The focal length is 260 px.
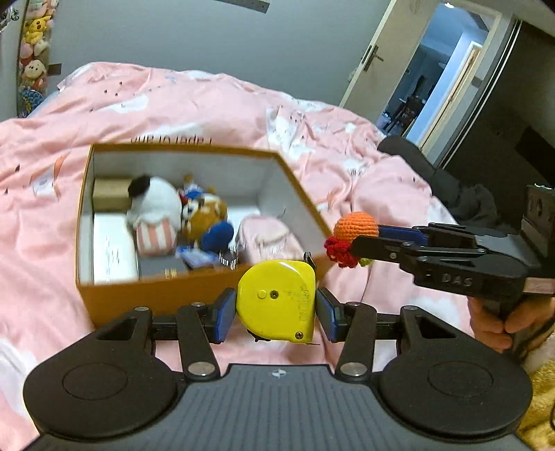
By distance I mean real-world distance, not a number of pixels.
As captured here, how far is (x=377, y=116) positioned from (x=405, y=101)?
2424 mm

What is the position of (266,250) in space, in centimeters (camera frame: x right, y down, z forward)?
(-1.6, 2.5, 35.0)

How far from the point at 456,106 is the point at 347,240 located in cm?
237.0

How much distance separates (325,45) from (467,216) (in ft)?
6.031

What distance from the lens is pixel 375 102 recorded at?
2.140m

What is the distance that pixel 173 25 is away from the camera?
1.277 meters

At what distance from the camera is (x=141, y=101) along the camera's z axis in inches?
20.57

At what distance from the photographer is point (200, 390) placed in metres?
0.052

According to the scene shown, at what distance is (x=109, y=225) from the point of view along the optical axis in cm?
29.2

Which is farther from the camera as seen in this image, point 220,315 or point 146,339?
point 220,315

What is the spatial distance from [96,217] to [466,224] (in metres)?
0.824

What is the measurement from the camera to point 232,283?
0.251 metres

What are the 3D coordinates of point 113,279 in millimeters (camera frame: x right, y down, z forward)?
(-189, 55, 251)

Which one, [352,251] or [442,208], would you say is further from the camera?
[442,208]

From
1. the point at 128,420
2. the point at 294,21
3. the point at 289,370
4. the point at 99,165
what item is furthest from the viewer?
the point at 294,21

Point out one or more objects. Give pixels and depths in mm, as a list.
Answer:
- yellow tape measure (277, 300): 139 mm
- open cardboard box (194, 295): 238 mm
- small carton (111, 194): 292 mm
- brown plush (204, 215): 329 mm
- white plush (154, 205): 301 mm

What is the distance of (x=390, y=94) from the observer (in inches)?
83.89

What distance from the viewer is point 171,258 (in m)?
0.304
